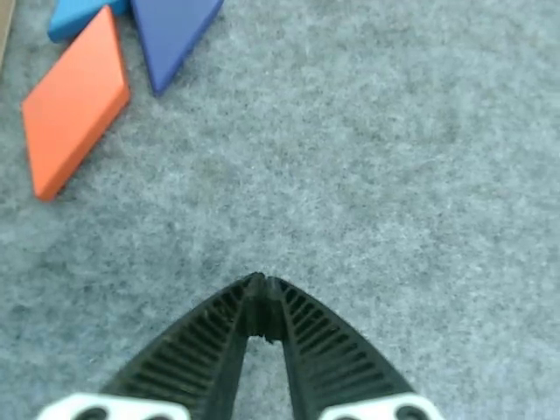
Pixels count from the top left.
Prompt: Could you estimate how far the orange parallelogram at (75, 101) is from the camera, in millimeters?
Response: 137 mm.

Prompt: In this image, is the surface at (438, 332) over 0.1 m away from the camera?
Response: Yes.

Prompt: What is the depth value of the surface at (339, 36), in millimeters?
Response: 159 mm.

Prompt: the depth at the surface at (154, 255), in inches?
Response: 5.4 in.

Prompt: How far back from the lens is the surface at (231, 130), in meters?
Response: 0.147 m.

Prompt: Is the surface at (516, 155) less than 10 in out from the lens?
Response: Yes.

